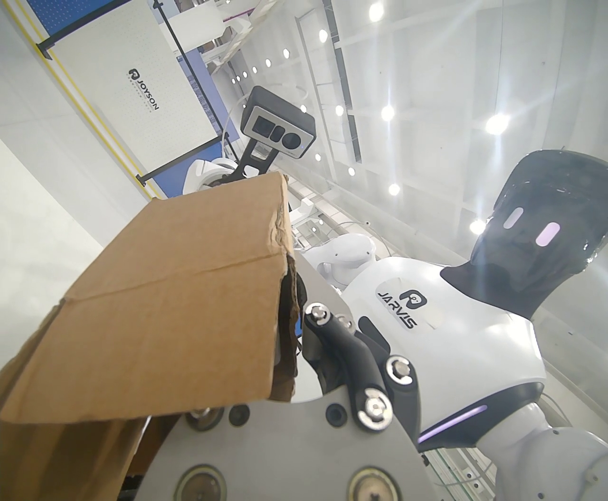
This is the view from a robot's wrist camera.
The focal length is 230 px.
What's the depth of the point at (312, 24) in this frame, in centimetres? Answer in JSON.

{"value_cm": 450.6}

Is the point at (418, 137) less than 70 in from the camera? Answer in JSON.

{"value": false}

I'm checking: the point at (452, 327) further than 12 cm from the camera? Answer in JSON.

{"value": true}

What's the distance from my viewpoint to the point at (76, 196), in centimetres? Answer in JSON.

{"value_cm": 146.3}

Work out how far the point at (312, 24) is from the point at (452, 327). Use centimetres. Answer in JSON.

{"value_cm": 651.0}

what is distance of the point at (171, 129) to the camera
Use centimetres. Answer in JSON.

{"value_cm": 240.2}

